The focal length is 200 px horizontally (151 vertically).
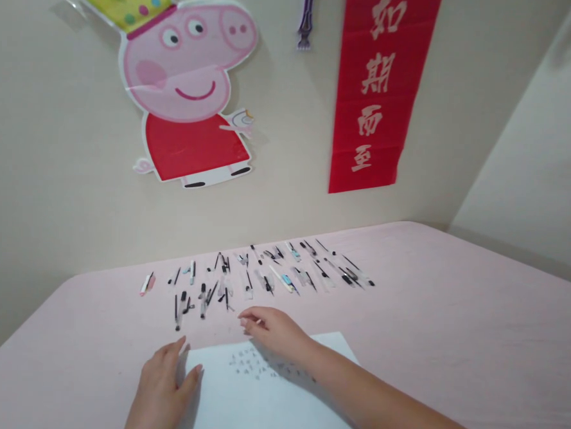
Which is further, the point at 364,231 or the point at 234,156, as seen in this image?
the point at 364,231

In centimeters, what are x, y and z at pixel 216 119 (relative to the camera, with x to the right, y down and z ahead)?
(-15.3, -28.0, 42.3)

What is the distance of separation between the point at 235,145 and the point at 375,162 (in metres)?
0.407

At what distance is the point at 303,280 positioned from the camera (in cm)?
53.5

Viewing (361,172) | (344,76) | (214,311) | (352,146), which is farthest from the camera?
(361,172)

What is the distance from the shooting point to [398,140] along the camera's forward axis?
2.110ft

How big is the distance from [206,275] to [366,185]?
59.9cm

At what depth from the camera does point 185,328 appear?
1.284ft

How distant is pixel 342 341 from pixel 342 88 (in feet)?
2.243

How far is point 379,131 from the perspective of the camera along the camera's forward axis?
1.978ft

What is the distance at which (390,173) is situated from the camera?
0.700m

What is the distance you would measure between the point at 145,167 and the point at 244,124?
27.5 centimetres

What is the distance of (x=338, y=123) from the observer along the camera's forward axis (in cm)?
55.1

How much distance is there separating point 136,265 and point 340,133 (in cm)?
80.5

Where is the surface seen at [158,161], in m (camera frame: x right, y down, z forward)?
(-0.303, -0.172, 0.430)

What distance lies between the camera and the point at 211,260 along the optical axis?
609mm

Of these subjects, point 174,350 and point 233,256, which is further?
point 233,256

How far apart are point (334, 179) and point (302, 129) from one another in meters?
0.210

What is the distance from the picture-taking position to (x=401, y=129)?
0.622m

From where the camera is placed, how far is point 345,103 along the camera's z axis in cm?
52.5

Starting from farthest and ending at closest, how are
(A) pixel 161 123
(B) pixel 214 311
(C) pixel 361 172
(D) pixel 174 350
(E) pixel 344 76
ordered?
(C) pixel 361 172
(E) pixel 344 76
(B) pixel 214 311
(A) pixel 161 123
(D) pixel 174 350

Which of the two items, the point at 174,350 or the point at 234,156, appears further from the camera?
the point at 234,156

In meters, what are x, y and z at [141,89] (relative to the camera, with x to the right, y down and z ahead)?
(-0.280, -0.328, 0.343)
